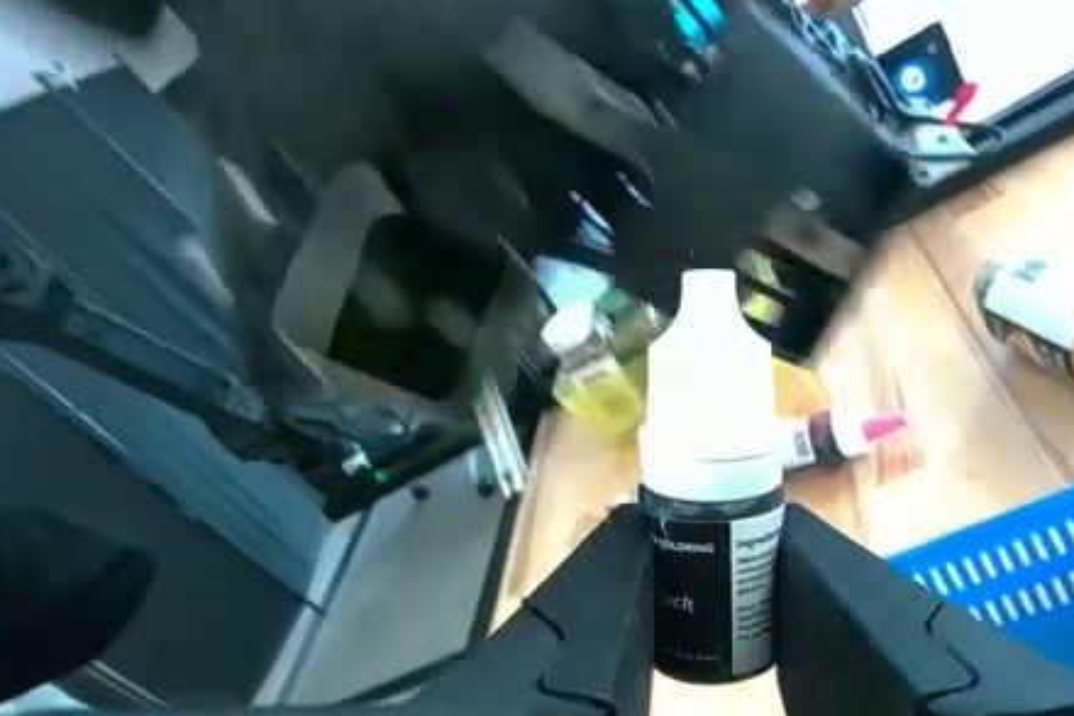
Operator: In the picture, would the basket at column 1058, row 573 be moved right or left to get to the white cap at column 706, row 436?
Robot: left
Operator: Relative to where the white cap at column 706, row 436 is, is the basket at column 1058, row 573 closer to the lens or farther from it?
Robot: farther
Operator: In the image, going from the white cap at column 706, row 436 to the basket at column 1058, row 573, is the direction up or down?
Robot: down
